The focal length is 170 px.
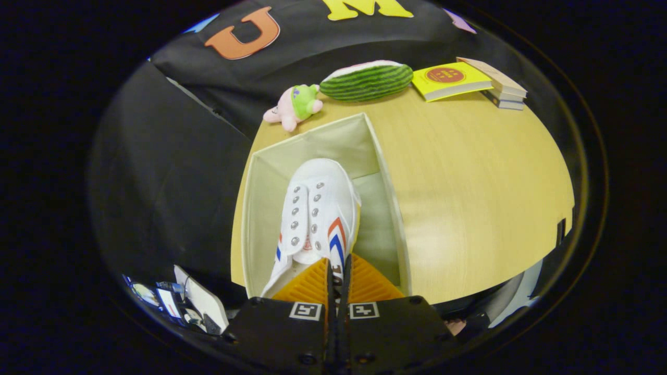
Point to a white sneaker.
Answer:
(315, 208)

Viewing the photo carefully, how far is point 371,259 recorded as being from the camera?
267mm

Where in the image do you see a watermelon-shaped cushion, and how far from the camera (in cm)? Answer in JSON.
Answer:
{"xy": [367, 80], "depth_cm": 36.1}

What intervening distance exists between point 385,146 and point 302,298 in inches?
14.49

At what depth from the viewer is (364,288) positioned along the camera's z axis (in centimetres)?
8.9

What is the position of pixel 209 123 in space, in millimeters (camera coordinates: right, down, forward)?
(-655, -386, 589)

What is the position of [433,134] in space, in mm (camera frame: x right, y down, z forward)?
(233, -155, 340)

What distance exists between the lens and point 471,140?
0.975 ft

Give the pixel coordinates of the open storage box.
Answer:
(388,208)

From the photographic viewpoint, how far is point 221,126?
2.199 feet

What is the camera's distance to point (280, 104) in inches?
18.70

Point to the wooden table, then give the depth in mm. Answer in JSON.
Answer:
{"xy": [469, 182], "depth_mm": 263}

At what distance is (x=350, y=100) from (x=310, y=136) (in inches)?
12.58

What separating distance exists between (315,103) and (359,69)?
0.182 meters

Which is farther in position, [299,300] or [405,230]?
[405,230]

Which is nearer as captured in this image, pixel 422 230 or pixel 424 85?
pixel 422 230

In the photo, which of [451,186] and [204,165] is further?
[204,165]

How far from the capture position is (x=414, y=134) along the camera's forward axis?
14.04 inches

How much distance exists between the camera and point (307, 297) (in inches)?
3.15

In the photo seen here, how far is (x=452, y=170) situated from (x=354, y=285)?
1.055 ft

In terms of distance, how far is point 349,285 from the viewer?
9.3cm
